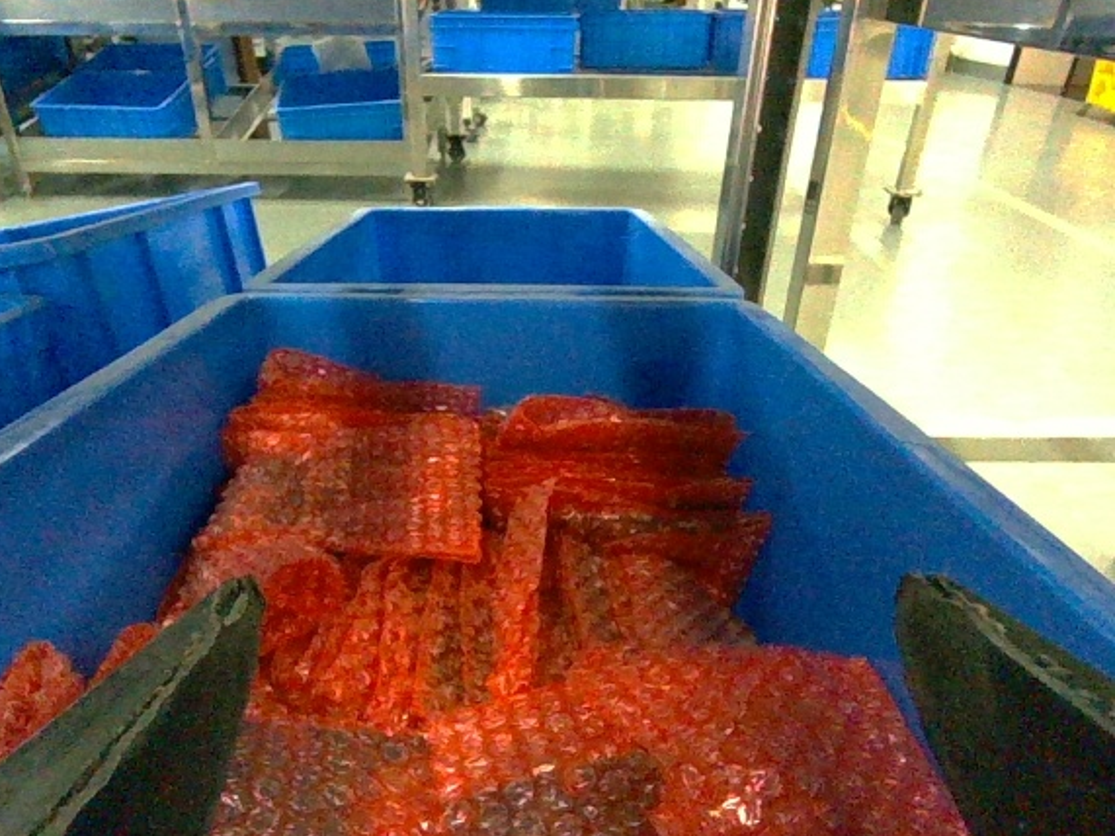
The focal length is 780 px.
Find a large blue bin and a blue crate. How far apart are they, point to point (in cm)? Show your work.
Large blue bin: pixel (53, 532), depth ≈ 30.0 cm
Blue crate: pixel (565, 250), depth ≈ 98.9 cm
Difference in the image plane ≈ 36.7 cm
Depth difference = 98.9 - 30.0 = 68.9 cm
Straight-line distance = sqrt(difference in the image plane^2 + depth difference^2) = sqrt(36.7^2 + 68.9^2) = 78.1 cm
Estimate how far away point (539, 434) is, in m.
0.441
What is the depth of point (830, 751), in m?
0.232
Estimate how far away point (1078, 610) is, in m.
0.199
